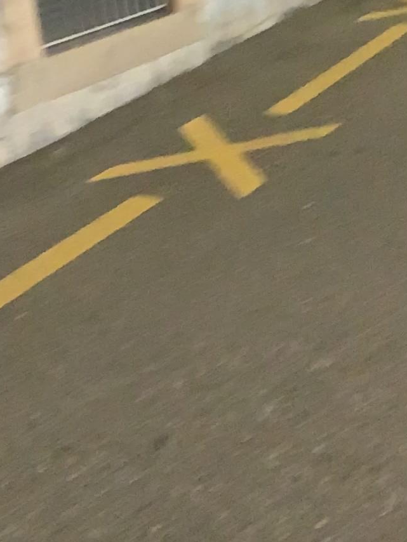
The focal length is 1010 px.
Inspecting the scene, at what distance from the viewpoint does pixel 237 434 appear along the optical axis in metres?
2.53

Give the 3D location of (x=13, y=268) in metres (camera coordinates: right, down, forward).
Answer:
(-0.69, -0.01, 3.64)

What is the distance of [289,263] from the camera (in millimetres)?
3414

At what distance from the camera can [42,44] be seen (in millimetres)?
4783

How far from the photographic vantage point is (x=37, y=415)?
8.86 ft

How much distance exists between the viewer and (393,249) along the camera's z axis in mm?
3446

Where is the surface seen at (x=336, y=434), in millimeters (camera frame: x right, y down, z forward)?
(326, 399, 2507)

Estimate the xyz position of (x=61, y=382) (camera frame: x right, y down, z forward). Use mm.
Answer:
(-402, 313, 2853)

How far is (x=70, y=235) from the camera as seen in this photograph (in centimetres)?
387

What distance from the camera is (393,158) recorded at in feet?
13.9

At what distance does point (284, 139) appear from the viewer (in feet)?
15.2

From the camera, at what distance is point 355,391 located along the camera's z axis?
8.75ft
